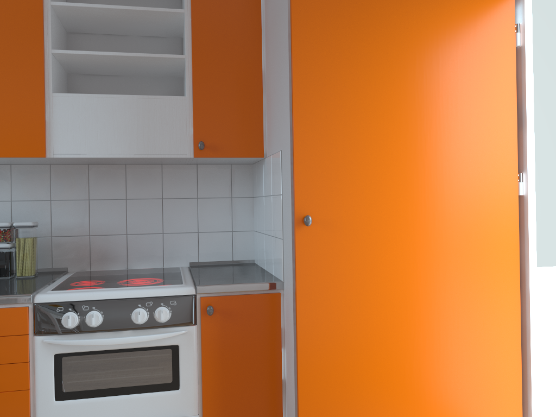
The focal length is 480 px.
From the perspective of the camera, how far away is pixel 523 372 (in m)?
1.89

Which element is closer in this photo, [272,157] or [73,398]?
[73,398]

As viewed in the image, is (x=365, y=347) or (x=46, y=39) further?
(x=46, y=39)

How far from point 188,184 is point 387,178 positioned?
118 cm

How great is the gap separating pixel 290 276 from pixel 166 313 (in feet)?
1.67

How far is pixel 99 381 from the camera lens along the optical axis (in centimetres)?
188

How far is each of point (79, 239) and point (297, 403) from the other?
1.38 metres

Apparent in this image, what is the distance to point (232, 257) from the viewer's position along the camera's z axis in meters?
2.65

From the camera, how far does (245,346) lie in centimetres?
198

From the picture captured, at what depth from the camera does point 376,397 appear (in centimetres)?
180

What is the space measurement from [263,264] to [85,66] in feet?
4.32

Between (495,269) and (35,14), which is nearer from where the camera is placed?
(495,269)

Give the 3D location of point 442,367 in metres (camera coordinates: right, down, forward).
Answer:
(0.68, 0.63, 1.83)

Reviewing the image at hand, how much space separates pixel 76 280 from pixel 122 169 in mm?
665

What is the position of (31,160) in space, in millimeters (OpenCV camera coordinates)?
(-1086, -200, 2250)

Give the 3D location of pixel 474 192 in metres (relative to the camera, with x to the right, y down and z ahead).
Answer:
(0.81, -0.04, 1.84)

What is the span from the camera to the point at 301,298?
177 cm

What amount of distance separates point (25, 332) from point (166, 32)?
1599 mm

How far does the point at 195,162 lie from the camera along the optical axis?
8.18ft

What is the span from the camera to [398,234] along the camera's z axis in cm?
181

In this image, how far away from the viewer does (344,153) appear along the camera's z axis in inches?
70.3
